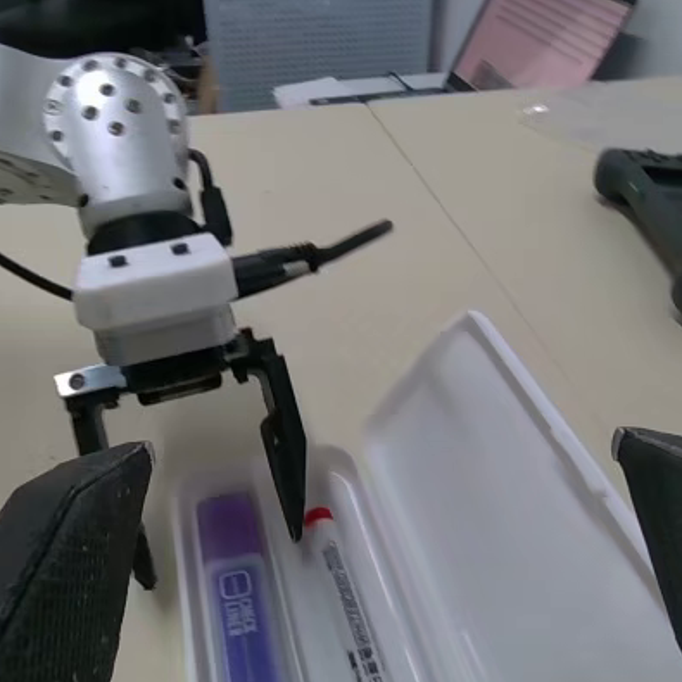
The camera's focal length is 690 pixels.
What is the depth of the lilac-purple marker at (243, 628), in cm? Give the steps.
Physical span: about 2.7 cm
Edge pixels: (212, 633), (282, 623)
Span in the image = sqrt((282 - 212)^2 + (633 - 623)^2) = 71 px
Depth = focal length * physical span / span in the image = 690 * 2.7 / 71 = 26.2 cm
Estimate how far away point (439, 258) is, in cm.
49.2
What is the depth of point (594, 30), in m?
0.868
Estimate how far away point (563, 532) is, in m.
0.217
